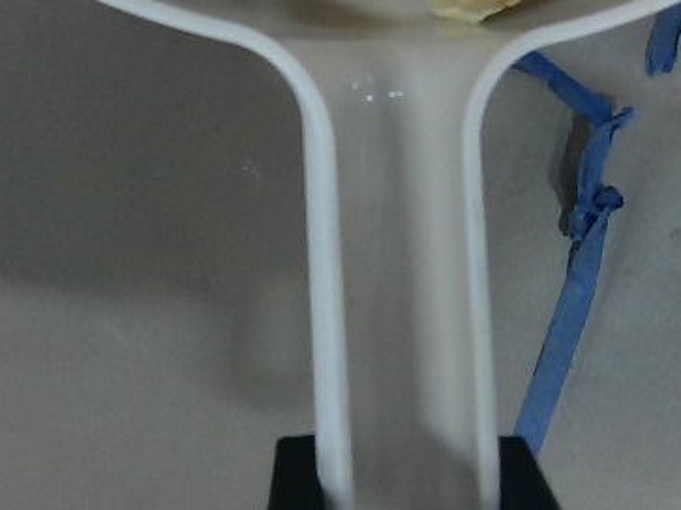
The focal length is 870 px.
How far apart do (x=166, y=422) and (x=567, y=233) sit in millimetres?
123

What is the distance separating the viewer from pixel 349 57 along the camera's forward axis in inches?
5.86

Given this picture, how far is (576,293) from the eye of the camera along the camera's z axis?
250 millimetres

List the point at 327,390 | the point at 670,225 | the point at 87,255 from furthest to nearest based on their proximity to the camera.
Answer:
the point at 670,225
the point at 87,255
the point at 327,390

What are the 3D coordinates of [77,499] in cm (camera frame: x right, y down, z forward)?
(-7.2, 6.7, 24.4)

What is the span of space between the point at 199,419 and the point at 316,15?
0.116m

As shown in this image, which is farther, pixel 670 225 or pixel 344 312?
pixel 670 225

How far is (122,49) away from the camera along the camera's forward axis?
0.216 m

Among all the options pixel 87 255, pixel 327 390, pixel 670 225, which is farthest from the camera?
pixel 670 225

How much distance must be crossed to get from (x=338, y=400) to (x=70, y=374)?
4.75 inches

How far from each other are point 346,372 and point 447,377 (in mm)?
17

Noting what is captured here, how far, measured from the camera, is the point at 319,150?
0.141 metres

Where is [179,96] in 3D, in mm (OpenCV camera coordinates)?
(-41, -41, 220)

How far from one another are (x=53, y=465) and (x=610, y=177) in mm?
172

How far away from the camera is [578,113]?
0.236 m

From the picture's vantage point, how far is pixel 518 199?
240mm

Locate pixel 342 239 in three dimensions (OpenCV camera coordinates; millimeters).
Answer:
(0, -3, 145)

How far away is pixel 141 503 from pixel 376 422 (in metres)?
0.127

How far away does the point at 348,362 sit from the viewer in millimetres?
141

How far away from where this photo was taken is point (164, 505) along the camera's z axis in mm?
247

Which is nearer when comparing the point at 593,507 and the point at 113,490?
the point at 113,490

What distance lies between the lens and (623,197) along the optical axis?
0.803 ft

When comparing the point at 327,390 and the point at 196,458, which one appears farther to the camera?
the point at 196,458
